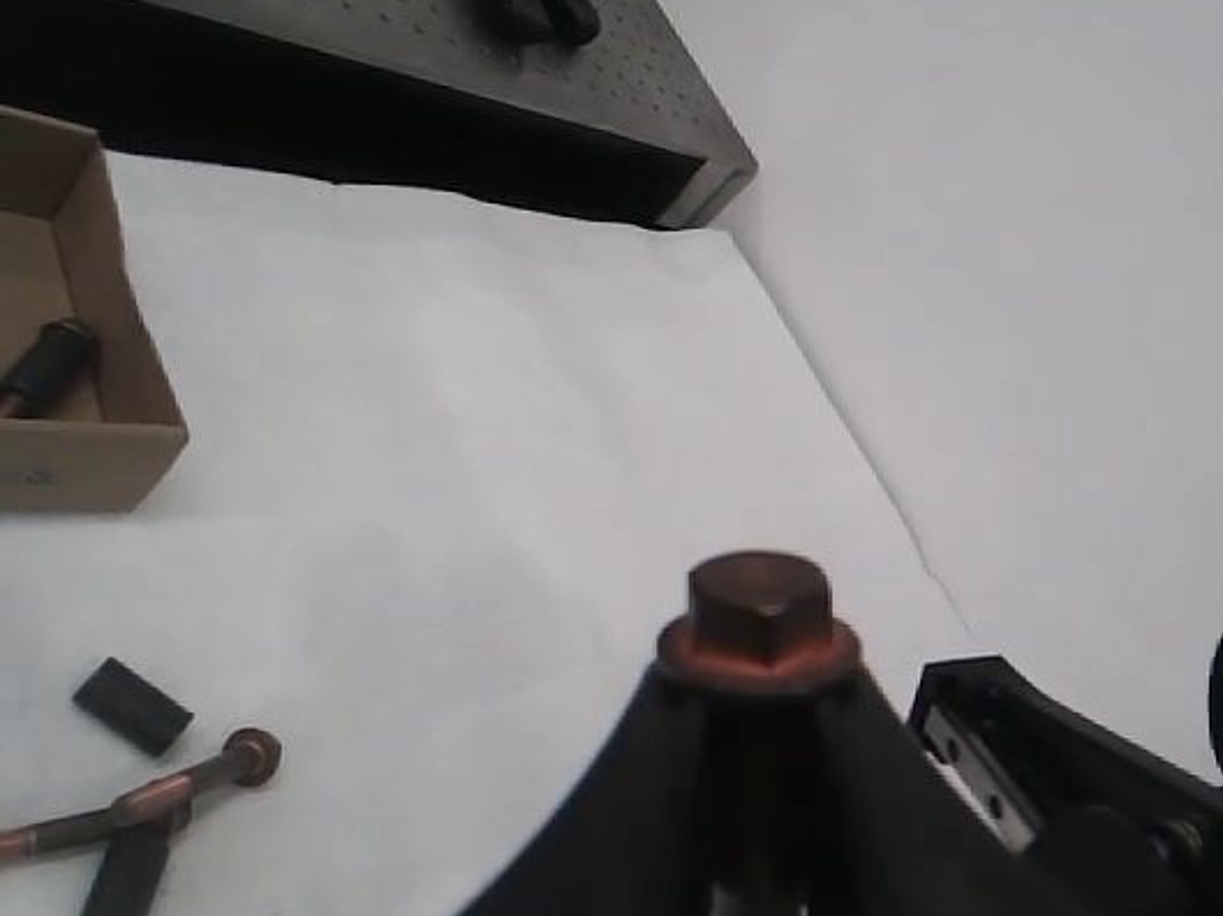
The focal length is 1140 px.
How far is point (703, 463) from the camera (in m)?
0.74
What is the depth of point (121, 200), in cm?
53.4
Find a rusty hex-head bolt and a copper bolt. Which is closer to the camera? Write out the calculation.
Rusty hex-head bolt: at (757, 630), depth ≈ 10.4 cm
Copper bolt: at (248, 757), depth ≈ 40.8 cm
Comparison: 10.4 < 40.8
Closer to the camera: rusty hex-head bolt
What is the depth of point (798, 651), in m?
0.11
